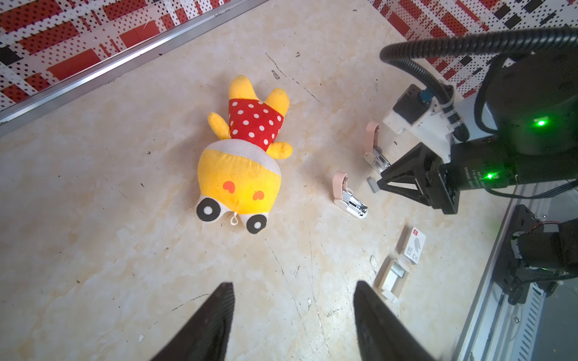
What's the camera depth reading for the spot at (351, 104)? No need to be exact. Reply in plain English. The camera is separated from the spot at (351, 104) by 44 cm.
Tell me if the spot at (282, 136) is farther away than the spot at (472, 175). Yes
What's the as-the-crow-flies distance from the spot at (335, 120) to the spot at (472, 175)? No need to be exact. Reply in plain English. The spot at (472, 175) lies at a distance from the spot at (335, 120) of about 24 cm.
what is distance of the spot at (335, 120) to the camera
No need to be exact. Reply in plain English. From where the picture was taken, the spot at (335, 120) is about 42 cm away.
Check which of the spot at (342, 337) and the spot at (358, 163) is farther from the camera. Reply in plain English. Between the spot at (342, 337) and the spot at (358, 163), the more distant from the lens is the spot at (358, 163).
